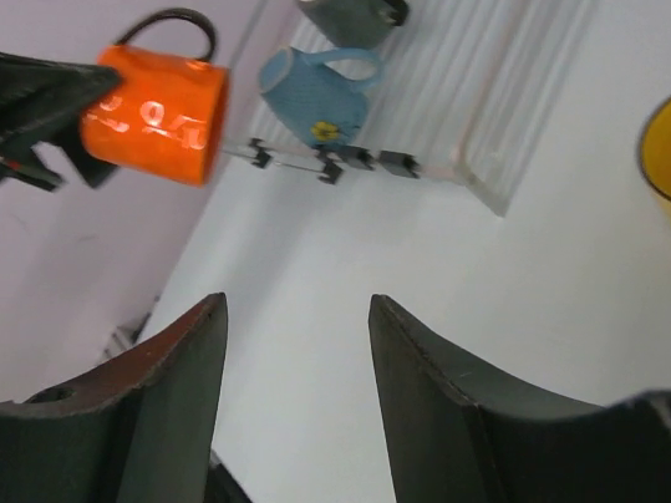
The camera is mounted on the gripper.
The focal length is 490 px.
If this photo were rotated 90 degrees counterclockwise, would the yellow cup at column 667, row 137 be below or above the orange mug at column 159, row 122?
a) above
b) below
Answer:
a
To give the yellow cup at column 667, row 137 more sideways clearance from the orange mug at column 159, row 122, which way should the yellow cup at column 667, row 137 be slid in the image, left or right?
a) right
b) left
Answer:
a
